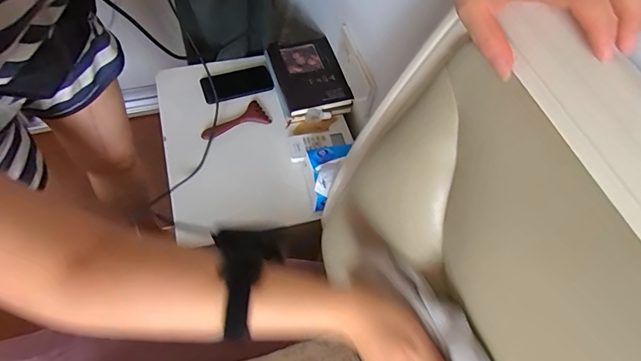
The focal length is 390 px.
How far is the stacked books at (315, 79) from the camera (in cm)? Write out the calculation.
Endpoints: (309, 40), (333, 114)
True size ≈ 17.5 cm
Apparent size = √((333 − 309)² + (114 − 40)²) = 78 px
Depth = focal length × true size ÷ apparent size = 390 × 17.5 ÷ 78 = 87.5 cm
